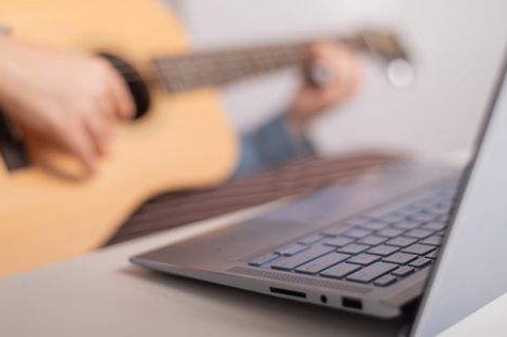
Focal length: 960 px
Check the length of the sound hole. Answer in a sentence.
Measured end to end, the sound hole is approximately 9cm.

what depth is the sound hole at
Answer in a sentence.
The sound hole appears at a camera distance of 131cm.

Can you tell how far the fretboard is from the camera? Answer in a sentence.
The fretboard sits 149cm from the camera.

